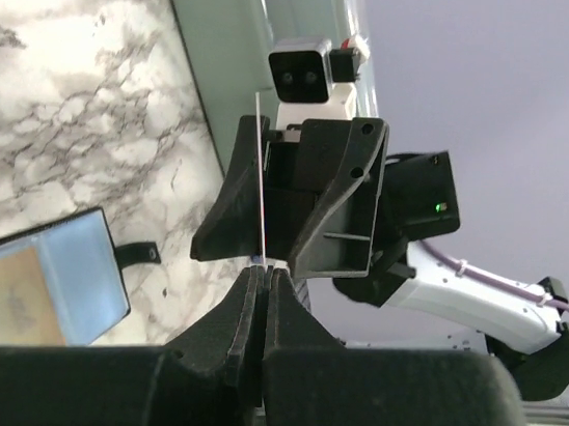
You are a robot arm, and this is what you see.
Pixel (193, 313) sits 19.2 inches from the camera.
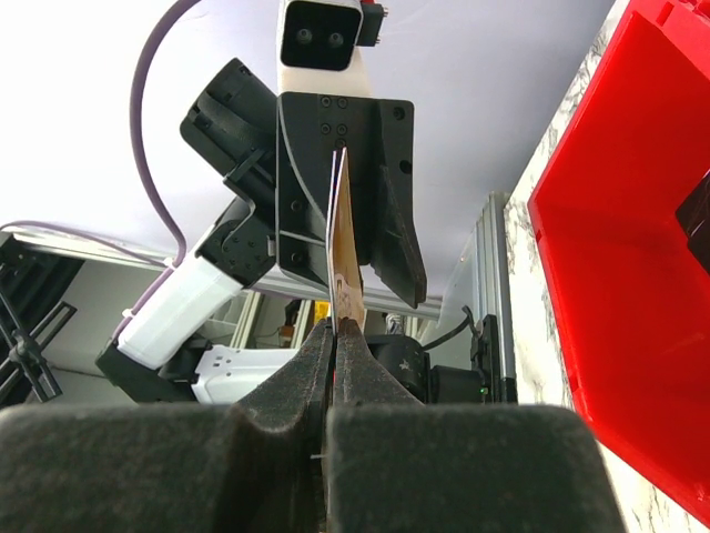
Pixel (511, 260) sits 20.0 inches from the camera.
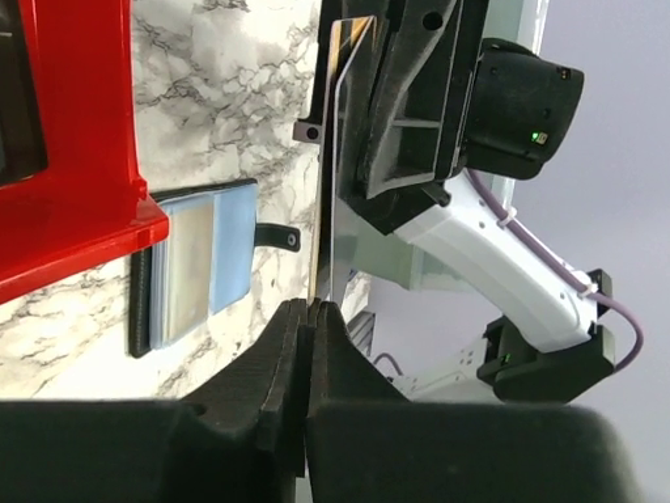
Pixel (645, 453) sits 35.2 inches from the camera.
